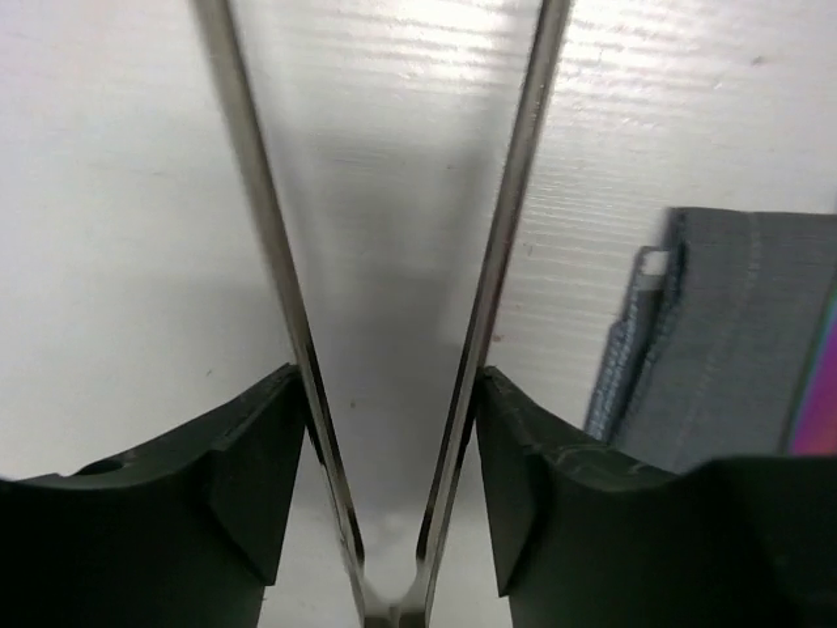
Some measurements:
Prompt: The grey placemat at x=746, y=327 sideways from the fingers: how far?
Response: right: 10.1 centimeters

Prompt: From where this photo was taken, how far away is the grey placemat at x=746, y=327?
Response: 14.4 centimeters

